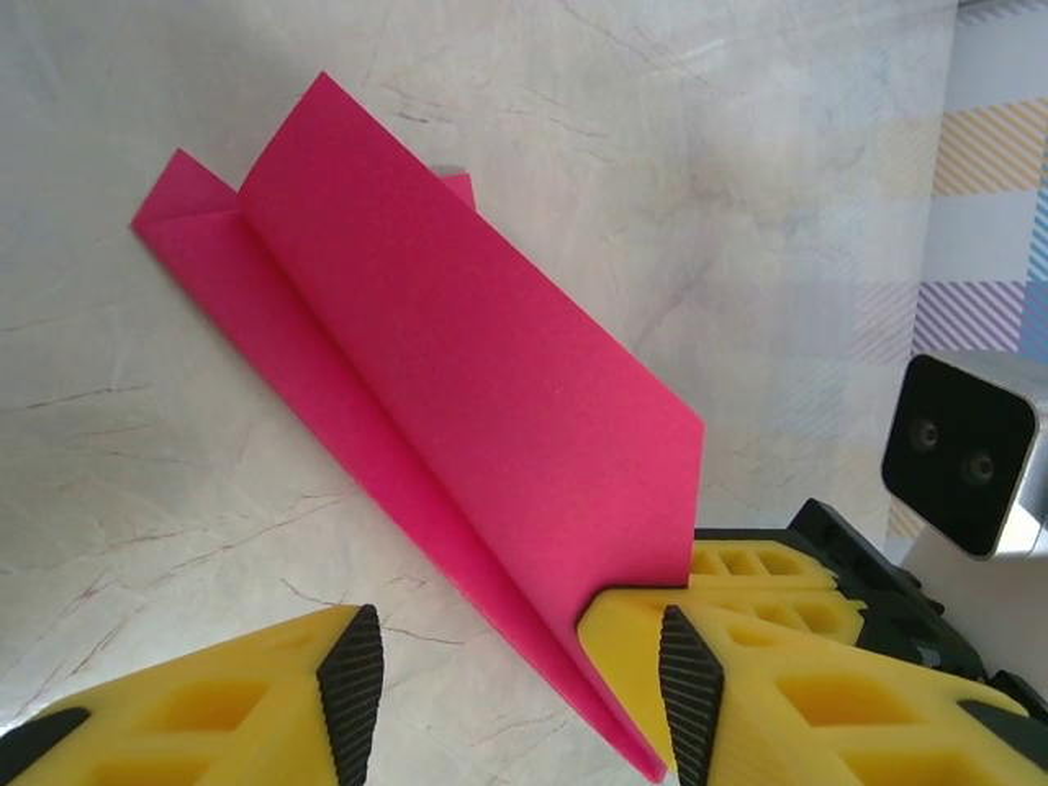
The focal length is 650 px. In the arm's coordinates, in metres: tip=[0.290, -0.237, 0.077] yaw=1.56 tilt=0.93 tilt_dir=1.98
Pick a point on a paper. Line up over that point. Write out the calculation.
Paper: at (496, 421)
Going straight down, the gripper lands at: (291, 549)
Offset right in the image: about 0.029 m
Offset up in the image: about 0.025 m
Image right, in the arm's axes = (cos(yaw), sin(yaw)) = (cos(1.56), sin(1.56)) = (0.011, 1.000)
Image up, in the arm's axes = (-sin(yaw), cos(yaw)) = (-1.000, 0.011)
Move = offset right * image right + offset up * image up = 0.029 * (0.011, 1.000) + 0.025 * (-1.000, 0.011) = (-0.025, 0.029) m
Goal = tip + move = (0.290, -0.237) + (-0.025, 0.029) = (0.265, -0.208) m
Length of the move = sqrt((-0.025)^2 + 0.029^2) = 0.038 m
Lined up already (within 0.02 m)? 0.038 >= 0.02, so no
